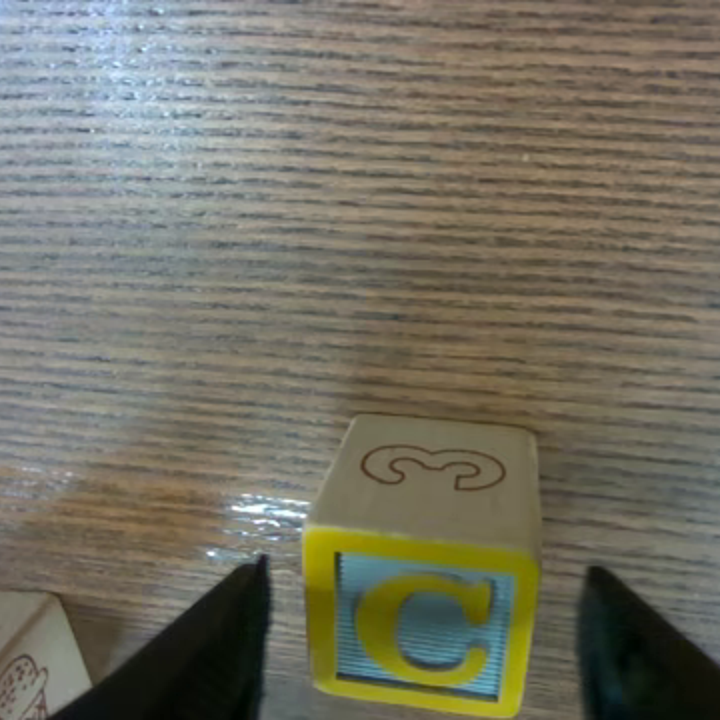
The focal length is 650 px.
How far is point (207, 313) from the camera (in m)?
0.104
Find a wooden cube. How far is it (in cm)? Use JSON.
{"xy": [423, 523], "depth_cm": 8.1}
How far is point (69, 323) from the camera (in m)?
0.108
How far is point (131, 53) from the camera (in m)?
0.090
